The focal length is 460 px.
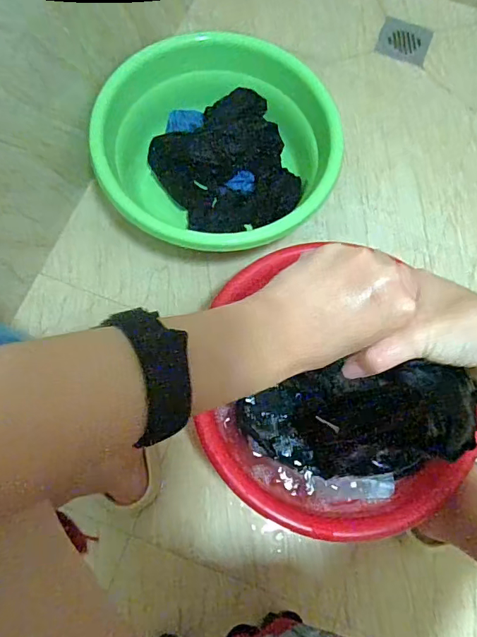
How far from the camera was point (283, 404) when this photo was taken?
60.1cm

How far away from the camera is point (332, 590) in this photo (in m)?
0.623

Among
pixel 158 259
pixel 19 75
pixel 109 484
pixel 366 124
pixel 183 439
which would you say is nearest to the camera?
pixel 19 75

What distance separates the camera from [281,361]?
9.97 inches

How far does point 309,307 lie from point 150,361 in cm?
10.0

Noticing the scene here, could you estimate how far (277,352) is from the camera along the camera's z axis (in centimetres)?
25.3

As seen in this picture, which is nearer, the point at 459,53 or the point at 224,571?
the point at 224,571

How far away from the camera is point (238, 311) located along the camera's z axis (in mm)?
245

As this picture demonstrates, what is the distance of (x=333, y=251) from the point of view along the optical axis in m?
0.283

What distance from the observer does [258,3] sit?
0.822 meters

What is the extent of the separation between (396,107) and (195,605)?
866 millimetres

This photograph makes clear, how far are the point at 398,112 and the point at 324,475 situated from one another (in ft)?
2.131

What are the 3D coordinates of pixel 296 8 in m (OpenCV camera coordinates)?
(0.102, -0.551, 0.821)

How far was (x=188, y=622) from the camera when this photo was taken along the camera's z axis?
0.601 m

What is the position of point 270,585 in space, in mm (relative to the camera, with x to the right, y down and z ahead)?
(43, 359, 620)

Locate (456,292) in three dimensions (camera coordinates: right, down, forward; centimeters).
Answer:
(14.3, -1.7, 30.2)

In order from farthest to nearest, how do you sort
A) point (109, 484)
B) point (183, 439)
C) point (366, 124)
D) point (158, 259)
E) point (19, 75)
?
point (366, 124) → point (158, 259) → point (183, 439) → point (109, 484) → point (19, 75)

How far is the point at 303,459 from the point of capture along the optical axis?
58.4 centimetres

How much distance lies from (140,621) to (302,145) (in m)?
0.721

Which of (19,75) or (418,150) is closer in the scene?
(19,75)

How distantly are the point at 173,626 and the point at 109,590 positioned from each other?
0.094 meters

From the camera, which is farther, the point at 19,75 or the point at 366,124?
the point at 366,124

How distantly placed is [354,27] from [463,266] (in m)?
0.496
